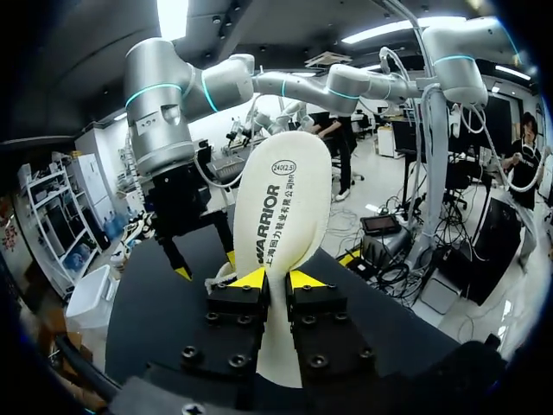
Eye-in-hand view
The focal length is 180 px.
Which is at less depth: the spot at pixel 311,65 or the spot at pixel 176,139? spot at pixel 176,139
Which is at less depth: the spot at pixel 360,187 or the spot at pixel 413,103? spot at pixel 413,103
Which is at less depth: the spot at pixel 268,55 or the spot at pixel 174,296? spot at pixel 174,296
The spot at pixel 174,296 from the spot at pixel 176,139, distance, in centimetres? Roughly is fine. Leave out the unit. 40
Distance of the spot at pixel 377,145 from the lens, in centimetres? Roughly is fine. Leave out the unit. 396
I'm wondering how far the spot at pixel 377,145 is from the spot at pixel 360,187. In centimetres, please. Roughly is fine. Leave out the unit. 235
